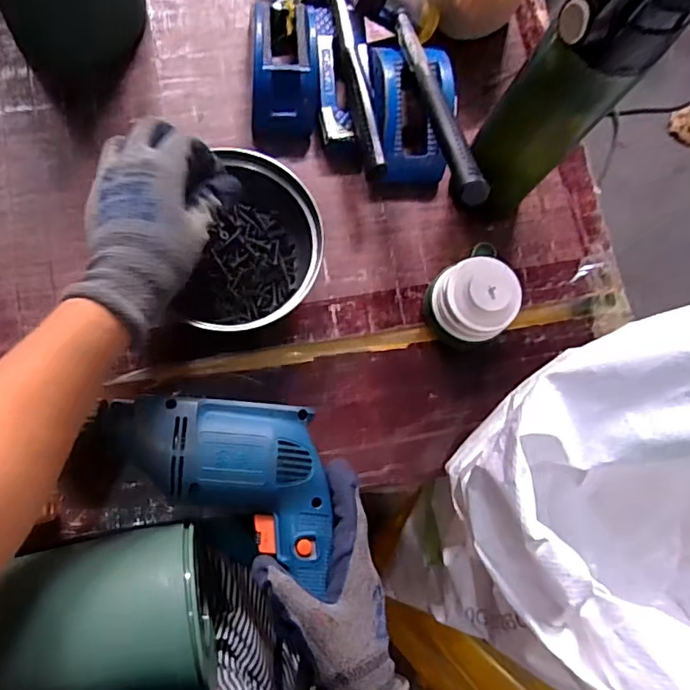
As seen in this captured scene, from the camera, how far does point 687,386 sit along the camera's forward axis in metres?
0.320

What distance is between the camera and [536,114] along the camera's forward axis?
458mm

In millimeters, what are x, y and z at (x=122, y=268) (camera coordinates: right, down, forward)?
(-137, -46, 309)

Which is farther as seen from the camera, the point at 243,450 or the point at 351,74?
the point at 351,74

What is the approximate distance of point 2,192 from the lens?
1.487 feet

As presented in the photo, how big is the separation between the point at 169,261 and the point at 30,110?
0.298m

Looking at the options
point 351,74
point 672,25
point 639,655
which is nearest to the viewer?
point 639,655

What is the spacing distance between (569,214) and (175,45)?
1.371 ft

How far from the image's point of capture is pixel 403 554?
58.2 cm

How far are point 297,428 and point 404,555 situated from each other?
0.892ft

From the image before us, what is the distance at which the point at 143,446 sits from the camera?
360mm

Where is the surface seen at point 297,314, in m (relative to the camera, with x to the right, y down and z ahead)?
(-0.046, -0.025, 0.484)

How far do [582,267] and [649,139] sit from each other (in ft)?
4.540

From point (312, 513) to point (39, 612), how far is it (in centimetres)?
20.7

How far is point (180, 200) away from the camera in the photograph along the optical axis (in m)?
0.334

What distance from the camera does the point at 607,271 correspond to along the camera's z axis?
0.567 metres

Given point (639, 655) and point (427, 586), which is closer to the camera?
point (639, 655)

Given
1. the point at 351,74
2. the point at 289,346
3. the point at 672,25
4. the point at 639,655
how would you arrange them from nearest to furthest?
the point at 639,655 → the point at 672,25 → the point at 289,346 → the point at 351,74

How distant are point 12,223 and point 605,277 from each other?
55.5 centimetres

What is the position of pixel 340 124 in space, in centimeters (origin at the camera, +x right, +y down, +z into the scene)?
(-1.1, -20.0, 52.9)

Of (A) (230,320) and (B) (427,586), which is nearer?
(A) (230,320)

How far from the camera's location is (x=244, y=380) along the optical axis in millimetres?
456

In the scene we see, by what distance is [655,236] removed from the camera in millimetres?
1748
